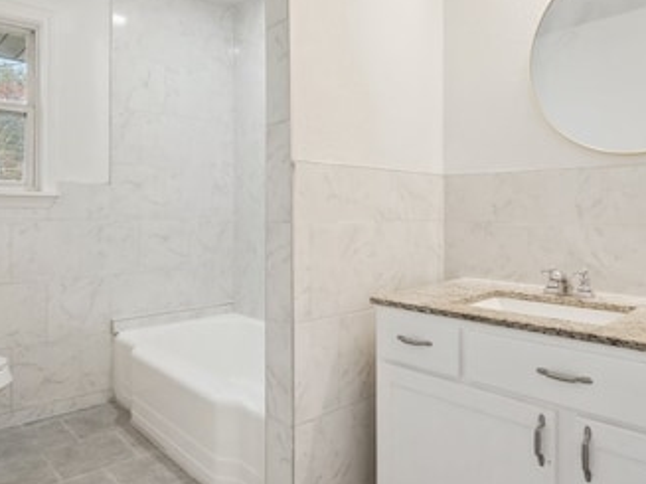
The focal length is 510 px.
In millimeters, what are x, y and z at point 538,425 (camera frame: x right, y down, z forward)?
(558, 476, 1290)

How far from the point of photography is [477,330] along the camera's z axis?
143 centimetres

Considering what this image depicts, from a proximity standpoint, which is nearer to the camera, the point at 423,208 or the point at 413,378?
the point at 413,378

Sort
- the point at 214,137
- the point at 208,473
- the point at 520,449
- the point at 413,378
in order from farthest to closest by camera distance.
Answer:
the point at 214,137 → the point at 208,473 → the point at 413,378 → the point at 520,449

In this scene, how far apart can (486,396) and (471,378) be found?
0.21 ft

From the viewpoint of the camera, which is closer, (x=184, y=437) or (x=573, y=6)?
(x=573, y=6)

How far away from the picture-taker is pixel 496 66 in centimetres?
202

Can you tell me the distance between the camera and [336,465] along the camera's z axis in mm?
1783

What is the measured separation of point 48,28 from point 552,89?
2555 millimetres

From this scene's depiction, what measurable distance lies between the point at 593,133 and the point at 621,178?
19 cm

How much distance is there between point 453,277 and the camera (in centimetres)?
217

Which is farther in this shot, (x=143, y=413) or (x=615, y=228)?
(x=143, y=413)

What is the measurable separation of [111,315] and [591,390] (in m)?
2.61

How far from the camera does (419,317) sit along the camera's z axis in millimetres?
1575

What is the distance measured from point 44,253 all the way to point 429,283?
206 centimetres

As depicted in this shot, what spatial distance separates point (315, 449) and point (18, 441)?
1701mm

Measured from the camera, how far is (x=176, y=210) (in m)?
3.26

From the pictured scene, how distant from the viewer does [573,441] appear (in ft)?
4.05

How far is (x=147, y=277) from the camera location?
3146 mm

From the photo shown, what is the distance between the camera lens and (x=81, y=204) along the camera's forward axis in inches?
114

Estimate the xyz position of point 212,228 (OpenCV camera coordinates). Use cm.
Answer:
(-73, -9, 342)

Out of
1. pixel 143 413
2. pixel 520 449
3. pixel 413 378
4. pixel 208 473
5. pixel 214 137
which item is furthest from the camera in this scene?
pixel 214 137

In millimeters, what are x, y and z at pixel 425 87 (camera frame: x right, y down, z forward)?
(432, -642, 2124)
